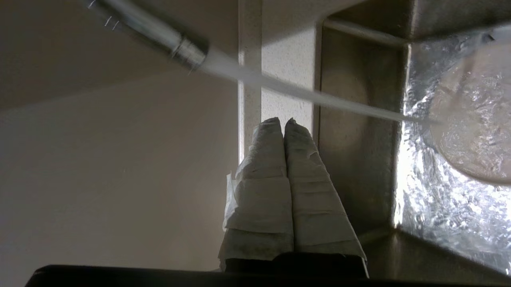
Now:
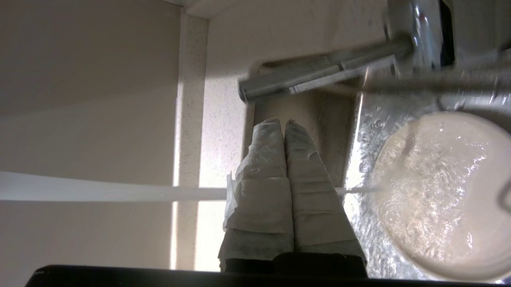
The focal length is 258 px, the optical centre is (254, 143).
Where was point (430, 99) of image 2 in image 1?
[485, 35]
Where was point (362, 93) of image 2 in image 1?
[412, 45]
